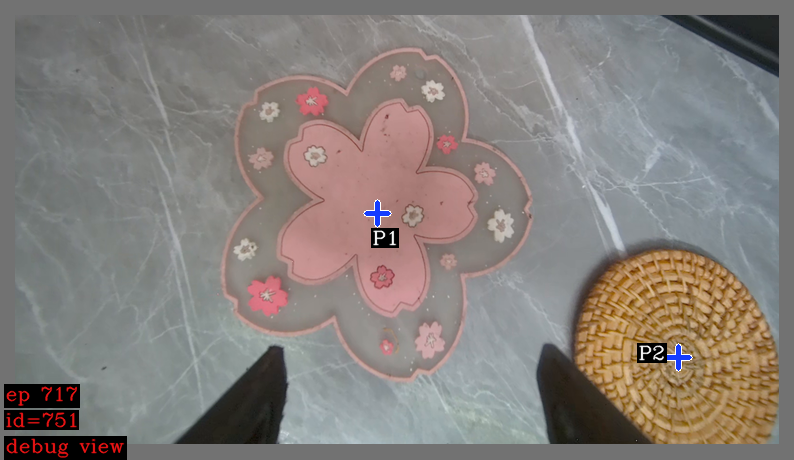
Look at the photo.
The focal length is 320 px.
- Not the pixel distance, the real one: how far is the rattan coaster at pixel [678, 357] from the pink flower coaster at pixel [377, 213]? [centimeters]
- 16.4 cm
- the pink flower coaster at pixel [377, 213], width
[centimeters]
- 14.8 cm
